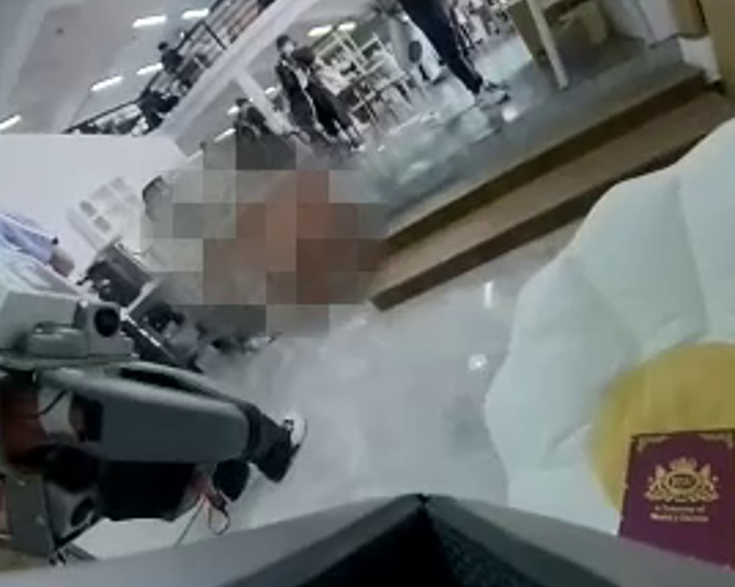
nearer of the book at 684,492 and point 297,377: the book at 684,492
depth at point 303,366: 2.19 m
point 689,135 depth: 1.29 m
